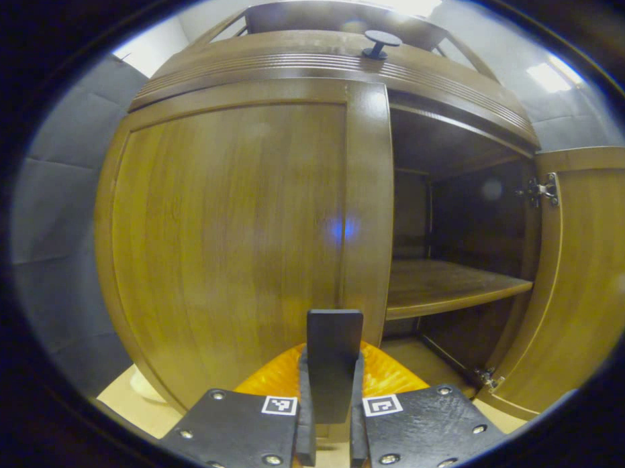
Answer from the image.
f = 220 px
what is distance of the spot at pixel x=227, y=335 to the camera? 5.3 inches
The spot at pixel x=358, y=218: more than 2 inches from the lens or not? Yep
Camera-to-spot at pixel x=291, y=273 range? 5.4 inches
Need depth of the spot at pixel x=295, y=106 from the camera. 5.2 inches
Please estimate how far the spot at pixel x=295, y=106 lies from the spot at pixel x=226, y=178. 3.1 inches
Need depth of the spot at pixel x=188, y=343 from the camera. 5.2 inches
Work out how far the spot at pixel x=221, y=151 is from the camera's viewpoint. 5.2 inches
